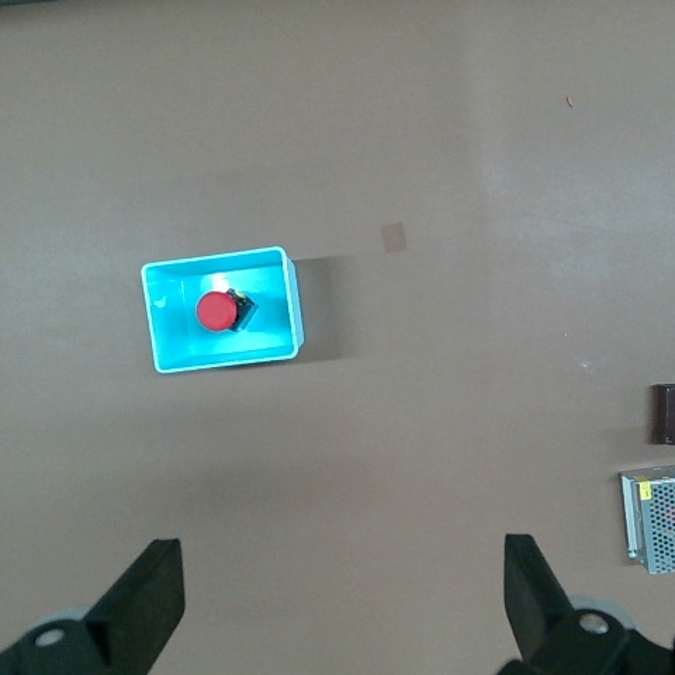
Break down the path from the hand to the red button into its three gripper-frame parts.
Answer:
left: 14.8 cm, up: 6.3 cm, forward: 36.3 cm
